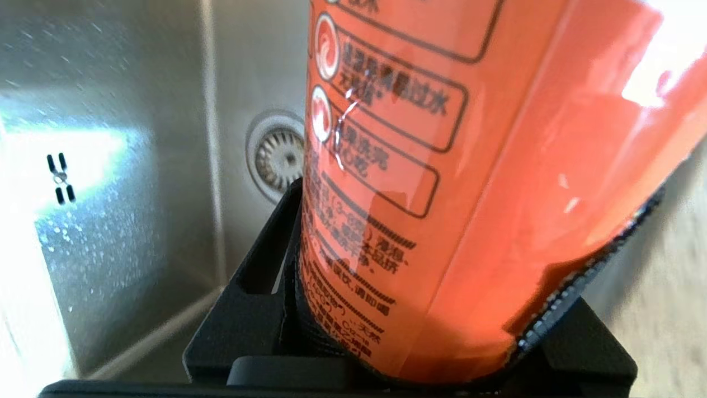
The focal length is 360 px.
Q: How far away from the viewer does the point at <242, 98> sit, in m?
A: 0.430
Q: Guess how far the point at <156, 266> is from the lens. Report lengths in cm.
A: 45.7
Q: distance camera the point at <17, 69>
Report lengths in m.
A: 0.290
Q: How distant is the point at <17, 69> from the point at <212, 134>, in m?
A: 0.197
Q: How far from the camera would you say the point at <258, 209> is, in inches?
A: 18.6
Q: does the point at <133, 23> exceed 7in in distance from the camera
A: Yes
